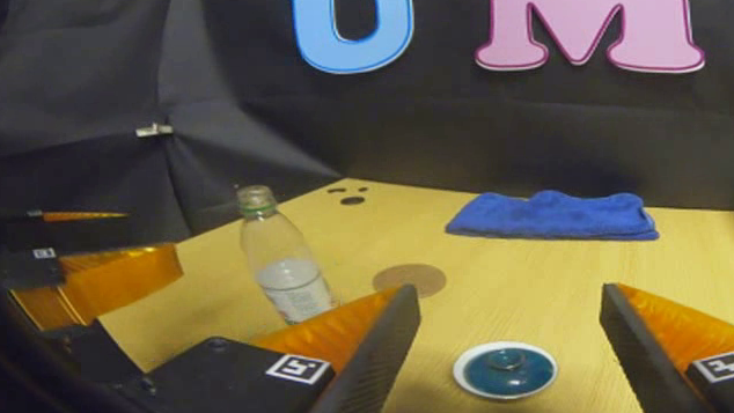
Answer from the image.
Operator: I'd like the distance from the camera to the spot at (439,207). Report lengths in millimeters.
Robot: about 679 millimeters
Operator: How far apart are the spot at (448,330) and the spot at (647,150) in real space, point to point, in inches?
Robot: about 17.7 inches
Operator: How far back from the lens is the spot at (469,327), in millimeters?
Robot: about 365 millimeters
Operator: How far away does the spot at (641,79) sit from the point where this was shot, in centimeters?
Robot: about 40.6 centimeters
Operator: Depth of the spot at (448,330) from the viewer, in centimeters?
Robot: about 36.8 centimeters
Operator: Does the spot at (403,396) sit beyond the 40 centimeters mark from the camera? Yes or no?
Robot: no
